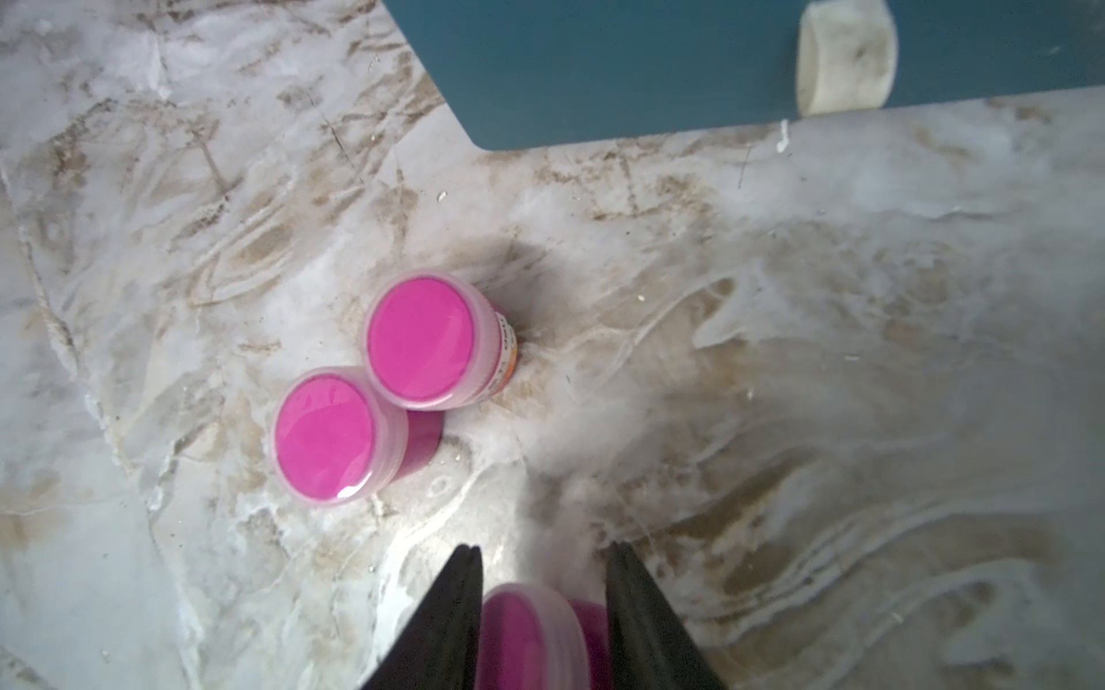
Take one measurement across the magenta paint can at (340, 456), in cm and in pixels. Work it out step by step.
Actual span ≈ 3.0 cm
Edges: (314, 503), (377, 392)
Span in pixels = √((377 - 314)² + (503 - 392)²) = 128 px
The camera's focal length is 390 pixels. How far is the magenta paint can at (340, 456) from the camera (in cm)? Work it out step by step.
Distance from the camera = focal length × actual span / span in pixels = 390 × 3.0 / 128 = 9.1 cm
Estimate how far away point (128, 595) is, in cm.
14.6
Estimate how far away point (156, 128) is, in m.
0.17
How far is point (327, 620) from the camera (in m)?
0.13
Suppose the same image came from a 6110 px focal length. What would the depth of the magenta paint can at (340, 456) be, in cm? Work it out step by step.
Distance from the camera = focal length × actual span / span in pixels = 6110 × 3.0 / 128 = 143.2 cm
